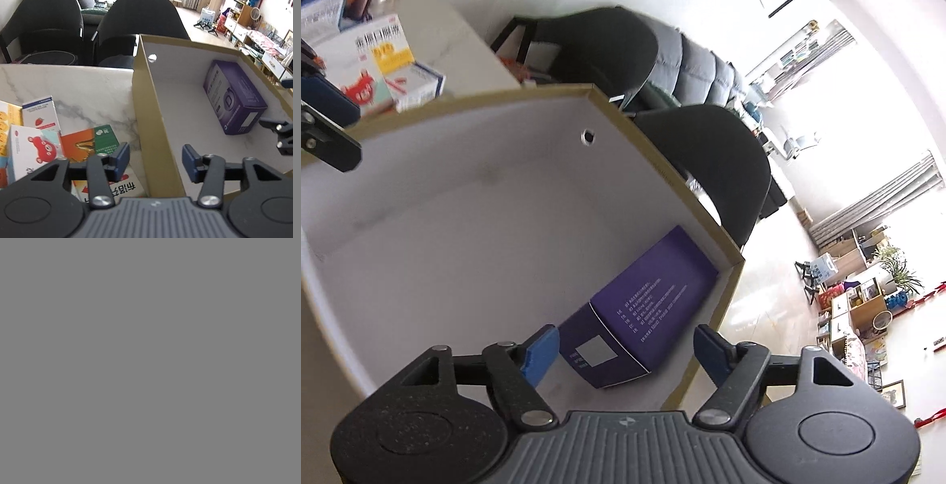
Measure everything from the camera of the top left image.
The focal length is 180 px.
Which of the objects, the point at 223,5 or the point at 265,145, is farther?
the point at 223,5

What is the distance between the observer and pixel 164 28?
0.894 meters

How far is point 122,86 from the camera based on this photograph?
0.380 m

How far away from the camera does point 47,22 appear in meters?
0.823

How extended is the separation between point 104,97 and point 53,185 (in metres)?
0.295

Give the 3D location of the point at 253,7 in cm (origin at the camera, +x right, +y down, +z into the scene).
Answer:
(181.4, -188.5, 231.2)

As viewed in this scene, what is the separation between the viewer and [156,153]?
0.197 meters

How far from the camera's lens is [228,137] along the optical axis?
33.2 cm

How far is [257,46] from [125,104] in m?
2.670

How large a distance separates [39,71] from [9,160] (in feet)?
0.882

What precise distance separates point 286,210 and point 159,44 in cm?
33.0

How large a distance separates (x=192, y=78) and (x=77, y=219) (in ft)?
1.300

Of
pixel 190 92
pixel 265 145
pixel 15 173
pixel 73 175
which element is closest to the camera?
pixel 73 175

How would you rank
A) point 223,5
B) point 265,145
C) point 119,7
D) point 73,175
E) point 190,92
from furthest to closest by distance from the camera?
point 223,5, point 119,7, point 190,92, point 265,145, point 73,175

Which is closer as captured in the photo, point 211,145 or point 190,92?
point 211,145

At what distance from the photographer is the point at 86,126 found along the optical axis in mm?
297

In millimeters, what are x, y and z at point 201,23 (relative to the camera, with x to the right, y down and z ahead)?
(1021, -1789, 3023)

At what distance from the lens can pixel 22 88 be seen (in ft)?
1.053

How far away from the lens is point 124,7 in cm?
80.3

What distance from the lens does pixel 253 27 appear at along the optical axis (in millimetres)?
2453

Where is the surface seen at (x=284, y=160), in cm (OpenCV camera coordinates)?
(23.5, 7.8, 24.5)

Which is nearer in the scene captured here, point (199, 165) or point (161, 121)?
point (199, 165)

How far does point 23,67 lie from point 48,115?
216mm
